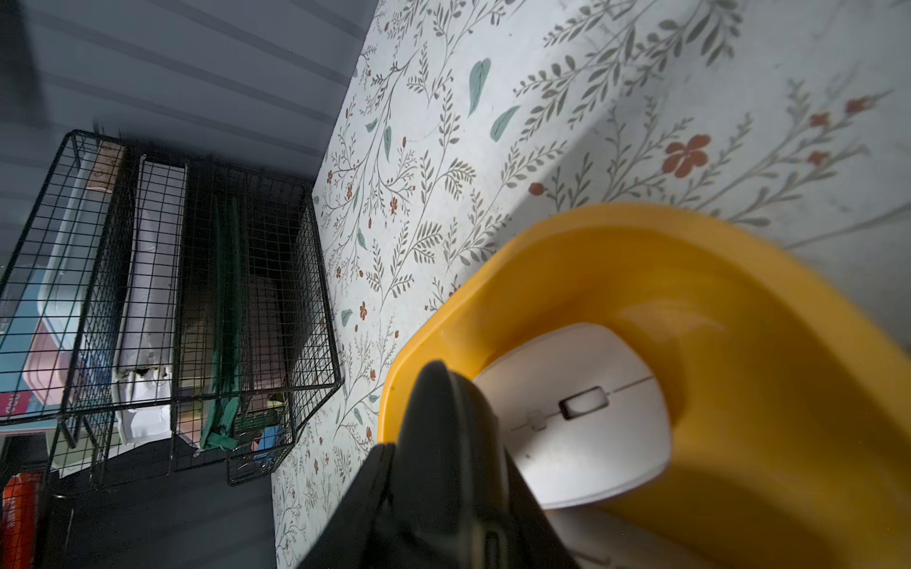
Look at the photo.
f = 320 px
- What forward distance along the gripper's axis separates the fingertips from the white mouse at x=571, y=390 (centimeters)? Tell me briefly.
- That'd be 2.9 cm.
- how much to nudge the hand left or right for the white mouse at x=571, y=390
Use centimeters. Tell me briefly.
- It's 4.8 cm to the right.
